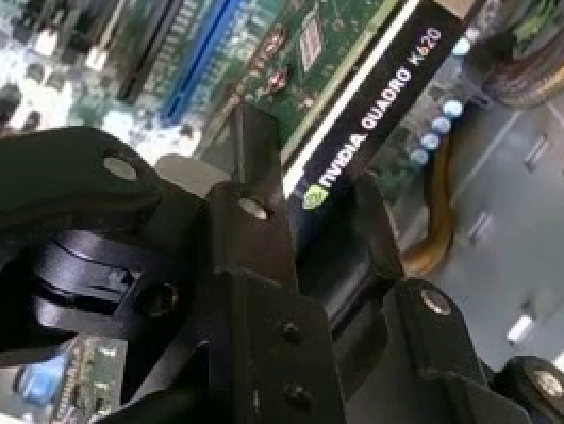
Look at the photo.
Could you figure out which of pixel 305,26 and pixel 194,1 is farther away?
pixel 194,1
How far do you reckon pixel 213,111 is from pixel 413,205? (Unit: centimetres) Leave out the unit.
10.1
Straight-line distance, pixel 194,1 to pixel 98,33? (Unit: centimetres) Leave out the unit.
4.2
